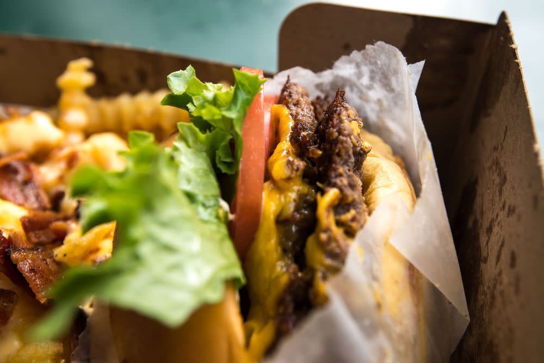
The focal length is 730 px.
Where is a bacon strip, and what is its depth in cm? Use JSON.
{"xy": [37, 269], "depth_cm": 23.7}
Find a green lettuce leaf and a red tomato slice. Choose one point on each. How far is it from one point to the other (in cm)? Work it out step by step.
Green lettuce leaf: at (153, 235), depth ≈ 17.1 cm
Red tomato slice: at (251, 174), depth ≈ 20.4 cm
Gap in the image plane ≈ 2.7 cm
Depth gap = 20.4 - 17.1 = 3.3 cm
Distance = sqrt(gap in the image plane^2 + depth gap^2) = sqrt(2.7^2 + 3.3^2) = 4.3 cm
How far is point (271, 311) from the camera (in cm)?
19.1
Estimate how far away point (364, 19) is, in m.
0.284
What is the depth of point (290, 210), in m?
0.201
